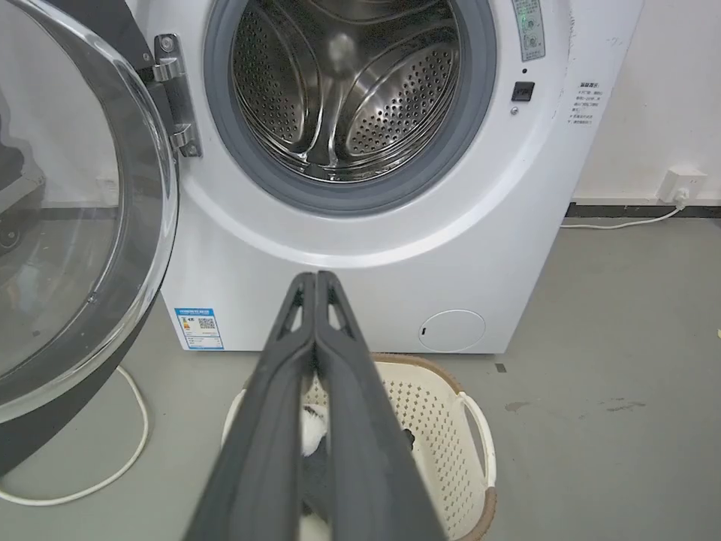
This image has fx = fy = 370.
camera-to-point at x=58, y=476 distance ... 516 mm
camera-to-point at x=579, y=204 distance ... 1138 mm
camera-to-point at x=457, y=137 distance ... 472 mm
camera-to-point at x=532, y=214 distance ... 521 mm
camera-to-point at x=591, y=340 distance ... 789 mm
camera-to-point at x=588, y=242 distance ... 1070 mm
